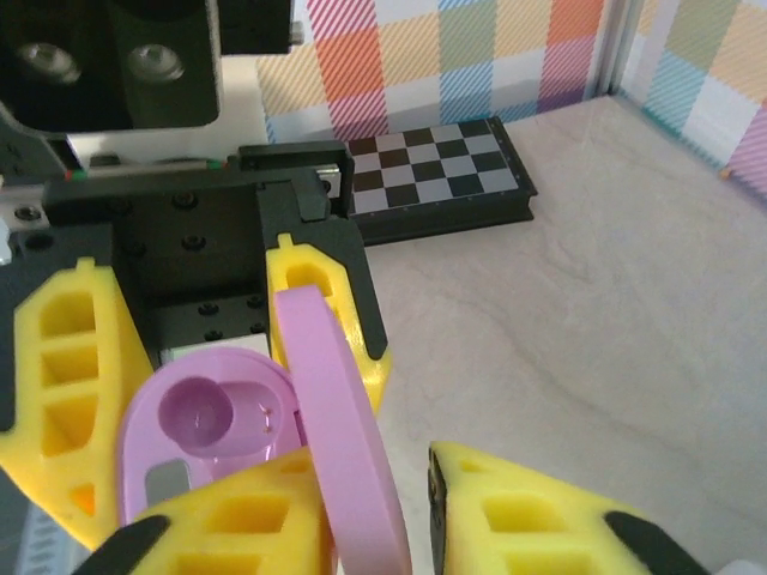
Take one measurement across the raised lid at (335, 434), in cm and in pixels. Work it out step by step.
True size ≈ 1.0 cm
Edges: (308, 442), (377, 424)
Size in the image = √((377 − 308)² + (442 − 424)²) = 71 px
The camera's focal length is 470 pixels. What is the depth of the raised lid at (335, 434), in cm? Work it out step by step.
Distance = focal length × true size ÷ size in the image = 470 × 1.0 ÷ 71 = 6.6 cm
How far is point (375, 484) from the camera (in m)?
0.06
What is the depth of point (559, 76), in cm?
77.2
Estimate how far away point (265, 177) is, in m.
0.14
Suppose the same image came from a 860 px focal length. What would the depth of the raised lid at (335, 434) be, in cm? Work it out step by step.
Distance = focal length × true size ÷ size in the image = 860 × 1.0 ÷ 71 = 12.1 cm
